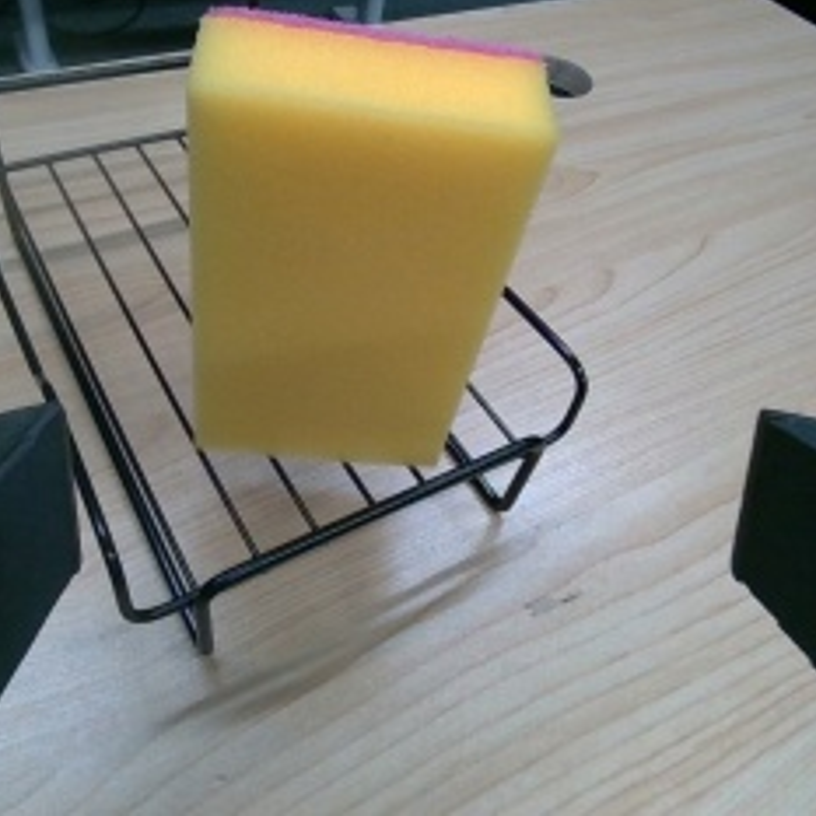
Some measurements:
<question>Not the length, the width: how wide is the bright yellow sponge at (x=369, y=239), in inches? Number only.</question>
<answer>2.6</answer>
